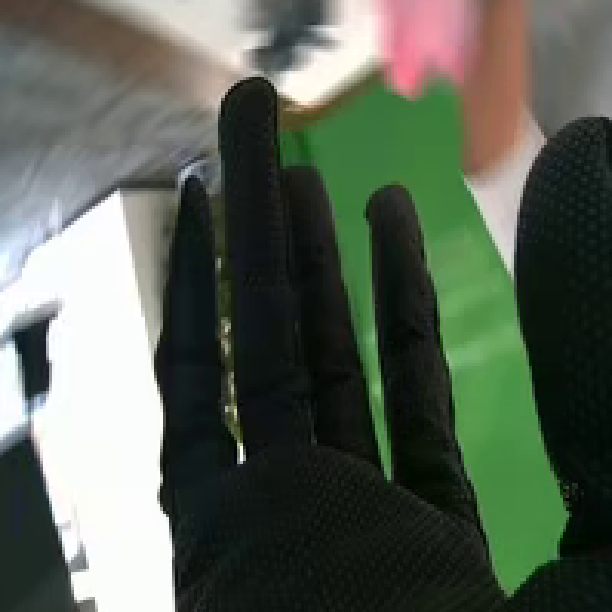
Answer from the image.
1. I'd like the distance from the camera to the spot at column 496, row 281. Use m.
Roughly 1.12 m.
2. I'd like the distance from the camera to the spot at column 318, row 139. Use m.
Roughly 1.28 m.
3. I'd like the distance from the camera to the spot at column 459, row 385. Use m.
Roughly 1.22 m.
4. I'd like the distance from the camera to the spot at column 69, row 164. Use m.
Roughly 1.72 m.
